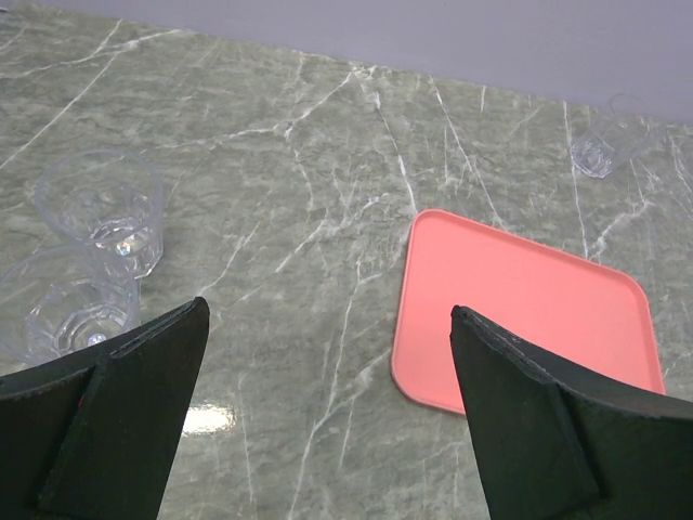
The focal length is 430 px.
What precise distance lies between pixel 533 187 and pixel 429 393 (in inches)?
13.07

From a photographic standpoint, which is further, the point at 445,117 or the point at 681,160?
the point at 681,160

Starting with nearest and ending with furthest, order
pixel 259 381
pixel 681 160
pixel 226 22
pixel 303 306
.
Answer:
pixel 259 381
pixel 303 306
pixel 226 22
pixel 681 160

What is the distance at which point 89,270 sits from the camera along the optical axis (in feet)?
1.209

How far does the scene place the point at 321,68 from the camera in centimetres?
57.0

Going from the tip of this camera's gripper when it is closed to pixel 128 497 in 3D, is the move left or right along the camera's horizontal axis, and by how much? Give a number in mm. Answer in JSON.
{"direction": "left", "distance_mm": 44}

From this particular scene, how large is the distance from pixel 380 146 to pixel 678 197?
0.484 metres

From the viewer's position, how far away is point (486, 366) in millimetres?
111

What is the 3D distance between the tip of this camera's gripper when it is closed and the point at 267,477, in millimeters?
242

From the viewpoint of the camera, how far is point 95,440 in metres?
0.084

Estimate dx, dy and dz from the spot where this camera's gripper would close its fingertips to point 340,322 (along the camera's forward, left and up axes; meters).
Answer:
(0.258, -0.002, -0.039)

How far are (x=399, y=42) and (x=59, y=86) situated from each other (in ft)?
1.383

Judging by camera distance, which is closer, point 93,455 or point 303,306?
point 93,455

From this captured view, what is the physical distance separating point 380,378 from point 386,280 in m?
0.103

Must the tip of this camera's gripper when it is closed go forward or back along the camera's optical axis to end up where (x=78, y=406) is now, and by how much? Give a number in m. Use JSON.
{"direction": "back", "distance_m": 0.070}

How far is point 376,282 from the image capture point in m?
0.438

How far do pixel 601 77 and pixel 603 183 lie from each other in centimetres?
18.6

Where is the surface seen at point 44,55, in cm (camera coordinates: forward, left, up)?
(46.4, 33.2, 22.9)

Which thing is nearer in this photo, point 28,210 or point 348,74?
point 28,210

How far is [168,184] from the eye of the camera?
1.408 feet

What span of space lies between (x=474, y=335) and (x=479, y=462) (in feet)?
0.115

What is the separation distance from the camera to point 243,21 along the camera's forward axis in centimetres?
53.9

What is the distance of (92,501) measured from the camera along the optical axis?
0.275ft

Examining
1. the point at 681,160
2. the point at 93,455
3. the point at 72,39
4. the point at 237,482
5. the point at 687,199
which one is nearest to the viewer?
the point at 93,455

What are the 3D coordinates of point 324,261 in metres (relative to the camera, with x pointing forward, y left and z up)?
(0.433, 0.021, 0.001)

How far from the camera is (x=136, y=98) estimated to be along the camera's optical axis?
1.540ft

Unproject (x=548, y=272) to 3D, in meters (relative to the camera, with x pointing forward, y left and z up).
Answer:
(0.500, -0.241, -0.011)
